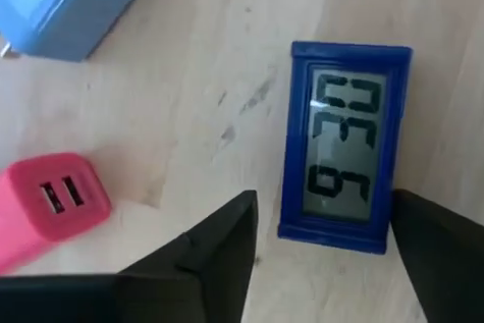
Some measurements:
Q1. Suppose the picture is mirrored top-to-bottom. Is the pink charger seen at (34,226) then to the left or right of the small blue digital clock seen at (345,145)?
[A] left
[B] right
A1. A

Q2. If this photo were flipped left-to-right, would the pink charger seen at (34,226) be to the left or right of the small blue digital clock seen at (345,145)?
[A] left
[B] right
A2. B

